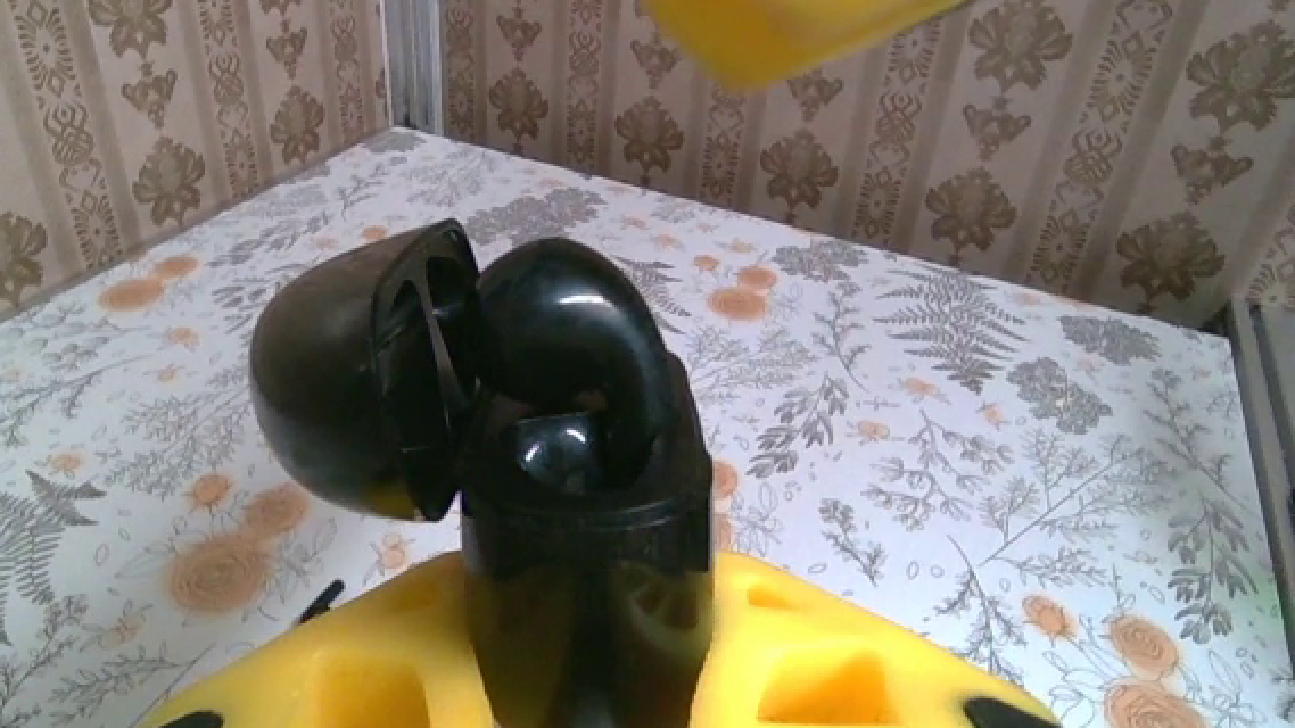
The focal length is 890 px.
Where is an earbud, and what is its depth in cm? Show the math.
Location: (567, 331)
Edges: (533, 406), (632, 285)
Size in pixels = sqrt((632 - 533)**2 + (406 - 285)**2) = 156 px
Real size ~ 1.4 cm
Depth = focal length * real size / size in pixels = 890 * 1.4 / 156 = 8.0 cm
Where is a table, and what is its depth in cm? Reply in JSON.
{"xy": [931, 394], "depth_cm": 53.3}
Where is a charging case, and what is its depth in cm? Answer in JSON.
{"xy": [590, 608], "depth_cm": 6.2}
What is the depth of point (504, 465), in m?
0.069
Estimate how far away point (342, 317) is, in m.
0.067
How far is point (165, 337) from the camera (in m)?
0.553
